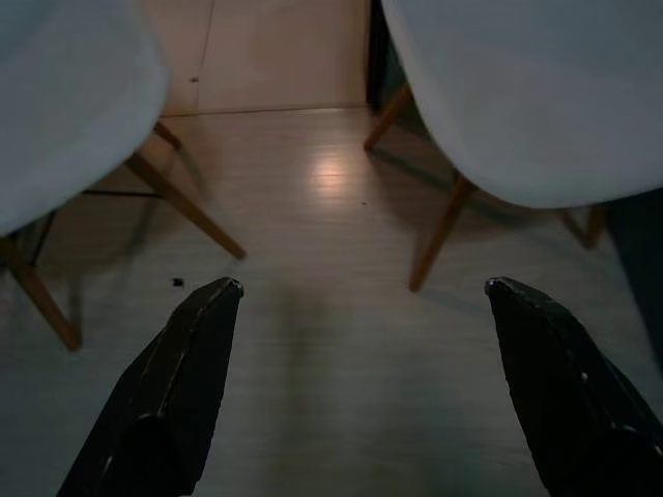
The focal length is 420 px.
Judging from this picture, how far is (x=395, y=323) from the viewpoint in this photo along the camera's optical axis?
812 mm

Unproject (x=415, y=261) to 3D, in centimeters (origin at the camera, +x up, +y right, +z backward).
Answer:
(-2.7, 16.1, -84.5)

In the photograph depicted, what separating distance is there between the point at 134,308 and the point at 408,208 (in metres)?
0.592

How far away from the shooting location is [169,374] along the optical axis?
7.1 centimetres

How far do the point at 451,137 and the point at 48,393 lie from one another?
0.848 m

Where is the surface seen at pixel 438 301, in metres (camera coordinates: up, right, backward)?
(-0.104, 0.200, -0.819)

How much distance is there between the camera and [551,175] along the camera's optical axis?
42.9cm

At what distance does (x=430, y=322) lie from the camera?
0.809 metres

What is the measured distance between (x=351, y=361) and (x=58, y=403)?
0.555 metres

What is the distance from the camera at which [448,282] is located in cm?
83.0

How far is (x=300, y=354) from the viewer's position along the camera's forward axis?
0.805 m

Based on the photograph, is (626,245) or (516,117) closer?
(516,117)

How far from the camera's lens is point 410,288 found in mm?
829

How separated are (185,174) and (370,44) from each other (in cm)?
51.0

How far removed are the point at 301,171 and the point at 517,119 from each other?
568 mm

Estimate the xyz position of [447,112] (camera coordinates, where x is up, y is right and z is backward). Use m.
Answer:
(0.147, 0.121, -0.457)

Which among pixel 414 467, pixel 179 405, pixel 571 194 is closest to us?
pixel 179 405

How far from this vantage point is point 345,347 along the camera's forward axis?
80.5 cm

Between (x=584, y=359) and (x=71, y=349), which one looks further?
(x=71, y=349)

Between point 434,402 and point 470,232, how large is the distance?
0.341 m

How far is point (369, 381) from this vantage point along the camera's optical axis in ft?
2.591

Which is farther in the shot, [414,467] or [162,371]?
[414,467]

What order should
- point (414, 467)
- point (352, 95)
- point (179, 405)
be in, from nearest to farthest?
point (179, 405) < point (414, 467) < point (352, 95)
